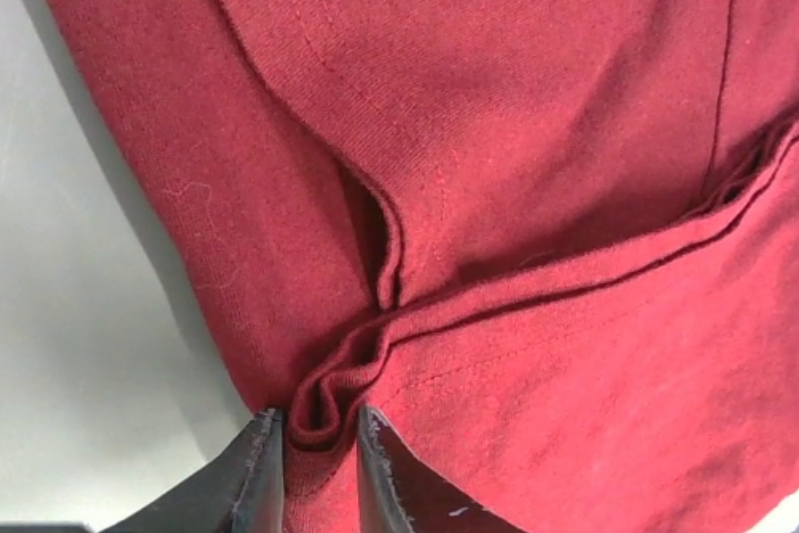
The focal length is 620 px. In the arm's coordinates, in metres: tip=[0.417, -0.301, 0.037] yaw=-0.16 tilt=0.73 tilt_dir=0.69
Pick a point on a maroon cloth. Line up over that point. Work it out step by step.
Maroon cloth: at (347, 366)
Going straight down, the gripper lands at: (319, 423)
Gap right in the image ≈ 0.008 m
Gap up in the image ≈ 0.012 m
Image right, in the arm's axes = (cos(yaw), sin(yaw)) = (cos(-0.16), sin(-0.16)) = (0.987, -0.159)
Image up, in the arm's axes = (-sin(yaw), cos(yaw)) = (0.159, 0.987)
Move = gap right × image right + gap up × image up = 0.008 × (0.987, -0.159) + 0.012 × (0.159, 0.987) = (0.010, 0.011) m
Target = tip + move = (0.417, -0.301) + (0.010, 0.011) = (0.427, -0.290) m
Distance to move = √(0.010² + 0.011²) = 0.015 m
Lined up before the move (within 0.02 m)? 0.015 < 0.02, so yes
